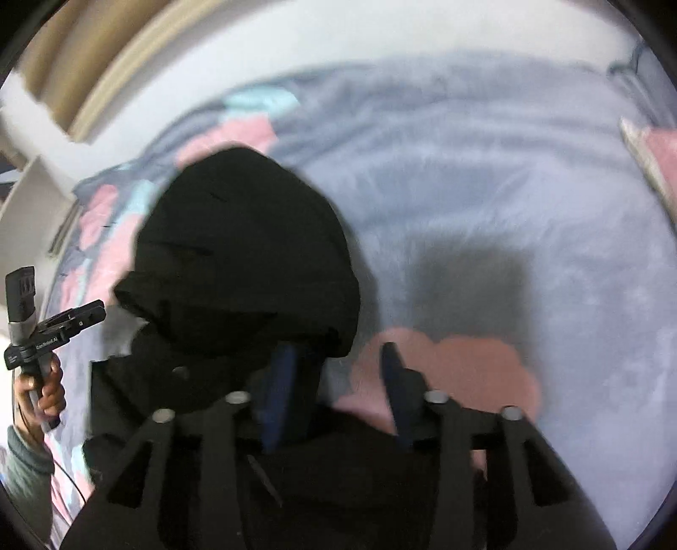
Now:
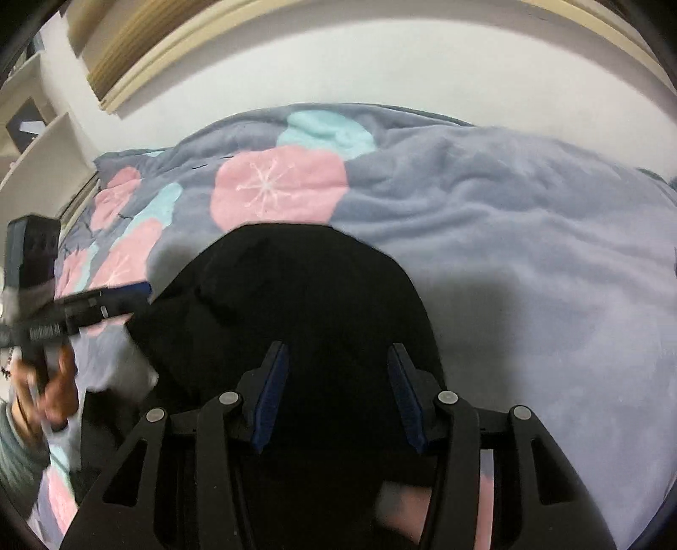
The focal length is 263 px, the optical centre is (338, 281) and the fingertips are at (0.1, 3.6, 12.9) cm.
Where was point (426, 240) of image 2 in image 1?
[335, 151]
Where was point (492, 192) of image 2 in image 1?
[390, 101]
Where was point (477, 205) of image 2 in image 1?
[378, 115]
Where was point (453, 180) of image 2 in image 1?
[357, 103]
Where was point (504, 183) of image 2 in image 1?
[401, 92]
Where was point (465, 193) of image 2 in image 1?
[366, 108]
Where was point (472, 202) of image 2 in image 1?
[374, 113]
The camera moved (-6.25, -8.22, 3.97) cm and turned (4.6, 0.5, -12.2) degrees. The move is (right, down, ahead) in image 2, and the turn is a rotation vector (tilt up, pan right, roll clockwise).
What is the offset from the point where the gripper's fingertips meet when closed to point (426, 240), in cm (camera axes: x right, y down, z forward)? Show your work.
Match in image 1: (335, 151)
Lens distortion: small
With the camera's turn undone = (335, 151) rotated by (-4.6, -0.5, 12.2) degrees = (357, 178)
Disparity in x = 357 − 426 = -69 px
Pixels from centre = 357 − 338 = 19 px
Depth = (focal length × move right − pixels from centre × move ahead) / disparity = (263 × (-6.25) − 19 × 3.97) / (-69) = (-1643.75 − 75.43) / (-69) = -1719.18 / (-69) = 24.9 cm
Right of the camera ≈ 8.8 cm
Down from the camera ≈ -4.1 cm
From the fingertips = (right, down, depth) − fingertips = (8.8, -4.1, 24.9) − (0.1, 3.6, 12.9) = (8.7, -7.7, 12.0) cm
Between the fingers? no
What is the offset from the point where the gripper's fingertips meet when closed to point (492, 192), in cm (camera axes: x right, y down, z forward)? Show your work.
Match in image 1: (390, 101)
Lens distortion: too large to triangulate
Depth by eye ≈ 23.7 cm
Right of the camera ≈ 16.7 cm
Down from the camera ≈ -9.7 cm
From the fingertips = (right, down, depth) − fingertips = (16.7, -9.7, 23.7) − (0.1, 3.6, 12.9) = (16.6, -13.3, 10.8) cm
Between the fingers? no
